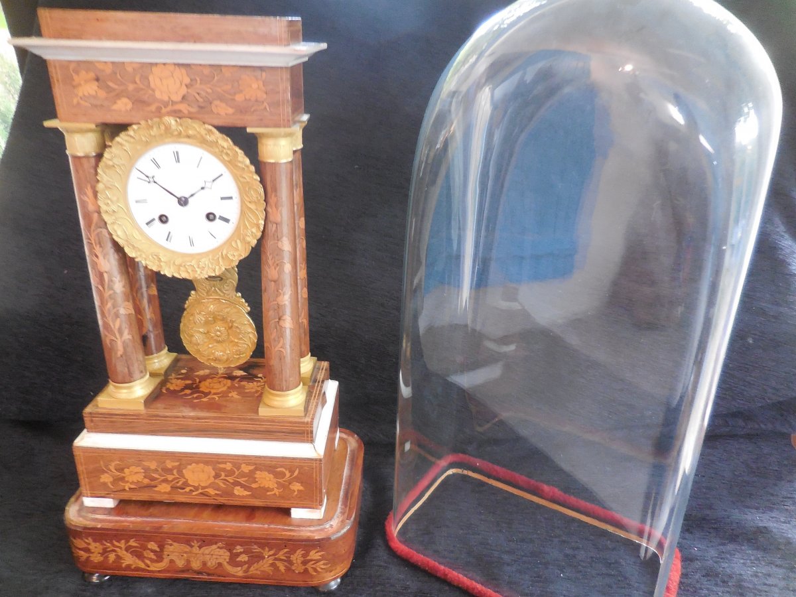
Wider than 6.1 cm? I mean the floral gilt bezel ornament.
Yes

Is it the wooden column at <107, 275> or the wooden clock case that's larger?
wooden clock case

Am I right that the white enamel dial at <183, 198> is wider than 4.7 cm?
Yes

